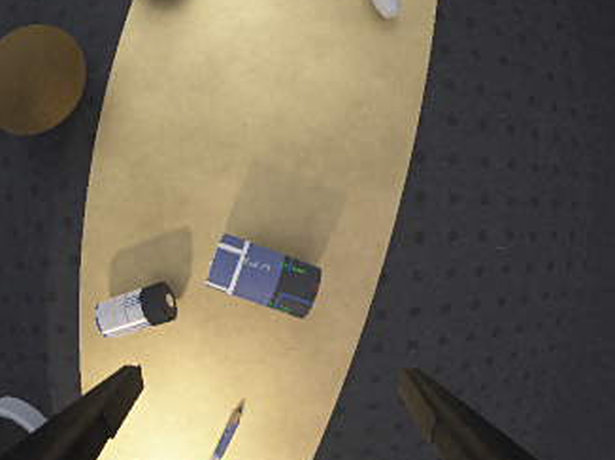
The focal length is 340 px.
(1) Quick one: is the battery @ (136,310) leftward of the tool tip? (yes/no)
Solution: yes
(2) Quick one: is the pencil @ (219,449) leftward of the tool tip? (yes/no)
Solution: yes
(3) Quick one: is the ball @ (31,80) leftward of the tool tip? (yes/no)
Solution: yes
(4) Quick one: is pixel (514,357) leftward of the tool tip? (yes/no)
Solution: no
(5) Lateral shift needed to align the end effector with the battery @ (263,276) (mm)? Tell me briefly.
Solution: Something like 5 millimeters left.
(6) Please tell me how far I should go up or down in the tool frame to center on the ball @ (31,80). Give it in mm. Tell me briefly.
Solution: Shift 120 millimeters up to line up.
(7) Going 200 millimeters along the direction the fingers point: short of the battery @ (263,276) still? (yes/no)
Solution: no
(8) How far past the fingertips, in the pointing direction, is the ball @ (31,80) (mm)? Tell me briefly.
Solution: The ball @ (31,80) is 63 millimeters ahead.
